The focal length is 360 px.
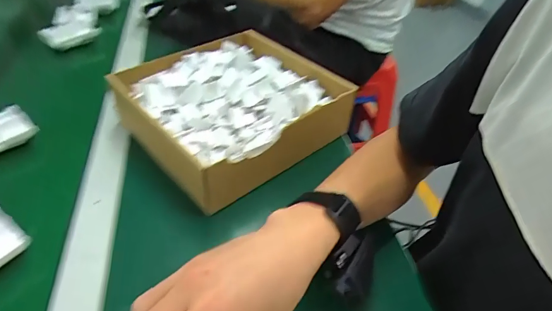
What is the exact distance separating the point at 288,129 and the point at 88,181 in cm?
25.6

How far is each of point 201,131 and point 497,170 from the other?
1.063ft

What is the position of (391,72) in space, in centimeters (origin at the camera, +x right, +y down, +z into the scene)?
(36.0, -25.9, 111.8)

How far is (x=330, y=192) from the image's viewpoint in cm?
31.6

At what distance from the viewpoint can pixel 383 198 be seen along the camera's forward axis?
35.2 centimetres

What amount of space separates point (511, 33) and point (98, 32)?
65.4 cm

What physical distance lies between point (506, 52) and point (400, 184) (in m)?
0.158

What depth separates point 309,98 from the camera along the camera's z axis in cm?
49.1

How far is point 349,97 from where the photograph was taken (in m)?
0.459

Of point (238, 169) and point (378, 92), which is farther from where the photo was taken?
point (378, 92)

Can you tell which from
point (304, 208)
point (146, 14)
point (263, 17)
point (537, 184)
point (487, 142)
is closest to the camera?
point (537, 184)

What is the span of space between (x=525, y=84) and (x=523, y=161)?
5.1 centimetres

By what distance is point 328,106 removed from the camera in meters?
0.431

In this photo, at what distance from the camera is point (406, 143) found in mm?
346

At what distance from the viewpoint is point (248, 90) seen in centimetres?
50.8

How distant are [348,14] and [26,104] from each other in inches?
30.58

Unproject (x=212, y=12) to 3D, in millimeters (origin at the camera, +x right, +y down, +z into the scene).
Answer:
(-116, -260, 654)

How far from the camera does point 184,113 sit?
0.458 meters

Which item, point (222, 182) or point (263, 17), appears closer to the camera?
point (222, 182)

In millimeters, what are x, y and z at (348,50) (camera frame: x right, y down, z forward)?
(227, -327, 1114)

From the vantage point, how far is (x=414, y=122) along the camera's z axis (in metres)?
0.347

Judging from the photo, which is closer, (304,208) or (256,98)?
(304,208)

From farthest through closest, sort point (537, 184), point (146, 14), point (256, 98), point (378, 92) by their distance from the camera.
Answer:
point (378, 92) → point (146, 14) → point (256, 98) → point (537, 184)
